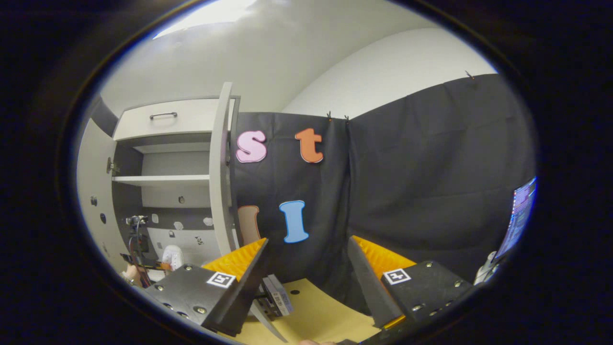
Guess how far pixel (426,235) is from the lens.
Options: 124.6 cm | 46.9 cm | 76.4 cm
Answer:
46.9 cm
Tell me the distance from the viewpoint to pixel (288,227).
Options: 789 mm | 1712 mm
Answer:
789 mm
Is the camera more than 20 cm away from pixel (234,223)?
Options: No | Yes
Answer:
Yes
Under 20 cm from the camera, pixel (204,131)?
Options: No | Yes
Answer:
No
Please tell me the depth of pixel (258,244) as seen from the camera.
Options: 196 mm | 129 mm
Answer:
129 mm
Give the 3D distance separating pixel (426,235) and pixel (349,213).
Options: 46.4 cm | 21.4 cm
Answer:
46.4 cm
